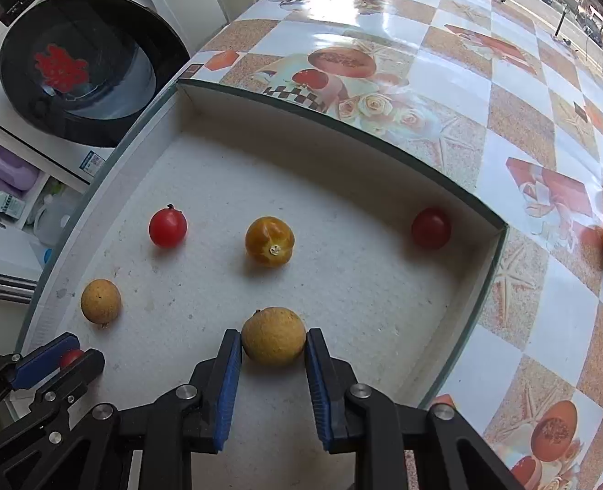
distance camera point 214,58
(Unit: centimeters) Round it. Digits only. 21
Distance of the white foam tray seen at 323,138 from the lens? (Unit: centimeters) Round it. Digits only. 14
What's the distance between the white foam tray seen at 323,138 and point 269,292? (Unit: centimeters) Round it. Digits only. 8
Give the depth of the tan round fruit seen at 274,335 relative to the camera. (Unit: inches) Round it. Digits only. 4
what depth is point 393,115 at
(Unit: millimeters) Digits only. 162
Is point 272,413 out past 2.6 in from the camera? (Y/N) Y
